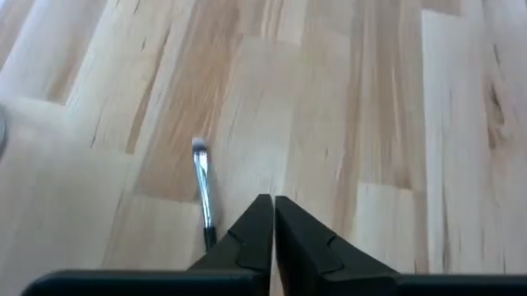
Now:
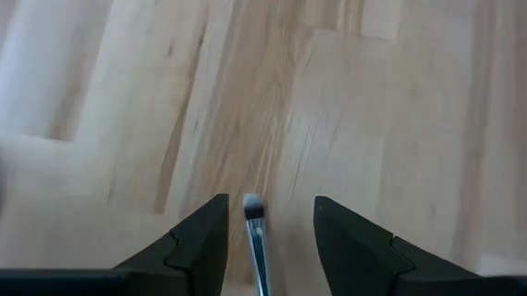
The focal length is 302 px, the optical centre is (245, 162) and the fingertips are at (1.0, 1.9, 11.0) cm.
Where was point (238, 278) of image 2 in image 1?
[189, 198]
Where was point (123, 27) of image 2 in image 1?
[110, 27]
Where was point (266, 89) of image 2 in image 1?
[211, 73]
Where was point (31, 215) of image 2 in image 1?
[28, 157]
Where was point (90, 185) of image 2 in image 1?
[77, 134]
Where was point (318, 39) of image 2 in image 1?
[248, 42]
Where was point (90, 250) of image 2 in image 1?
[75, 182]
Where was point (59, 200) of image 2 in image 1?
[52, 145]
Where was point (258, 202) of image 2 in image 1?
[203, 143]
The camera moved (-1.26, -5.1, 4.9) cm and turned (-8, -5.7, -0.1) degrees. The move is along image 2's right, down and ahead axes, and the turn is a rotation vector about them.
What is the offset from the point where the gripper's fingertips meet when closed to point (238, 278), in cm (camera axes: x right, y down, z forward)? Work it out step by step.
In image 1: (189, 198)
Lens distortion: small
With the camera's turn undone = (189, 198) rotated by (8, 5.7, 0.1) degrees = (220, 155)
Shift in y = 155 − 278 = -123 px
Pixels from centre = 155 − 162 = -7 px
Depth = (focal length × move down − pixels from centre × move ahead) ÷ shift = (302 × (-5.1) − (-7) × 4.9) ÷ (-123) = (-1540.2 − (-34.3)) ÷ (-123) = -1505.9 ÷ (-123) = 12.2 cm
Right of the camera = (x − centre x) × depth ÷ focal length = (238 − 245) × 12.2 ÷ 302 = -0.3 cm
Down from the camera = (y − centre y) × depth ÷ focal length = (278 − 162) × 12.2 ÷ 302 = 4.7 cm
Offset = (right, down, depth) − fingertips = (-0.3, 4.7, 12.2) − (1.0, 1.9, 11.0) = (-1.3, 2.8, 1.2) cm
Between the fingers? no
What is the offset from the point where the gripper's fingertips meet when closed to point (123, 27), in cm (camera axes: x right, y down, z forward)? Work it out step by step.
In image 1: (110, 27)
Lens distortion: small
With the camera's turn undone = (110, 27) rotated by (8, 5.7, 0.1) degrees = (136, -21)
Shift in y = -21 − 27 = -48 px
Pixels from centre = -21 − 162 = -183 px
Depth = (focal length × move down − pixels from centre × move ahead) ÷ shift = (302 × (-5.1) − (-183) × 4.9) ÷ (-48) = (-1540.2 − (-896.7)) ÷ (-48) = -643.5 ÷ (-48) = 13.4 cm
Right of the camera = (x − centre x) × depth ÷ focal length = (123 − 245) × 13.4 ÷ 302 = -5.4 cm
Down from the camera = (y − centre y) × depth ÷ focal length = (27 − 162) × 13.4 ÷ 302 = -6.0 cm
Offset = (right, down, depth) − fingertips = (-5.4, -6.0, 13.4) − (1.0, 1.9, 11.0) = (-6.4, -7.9, 2.4) cm
Between the fingers? no
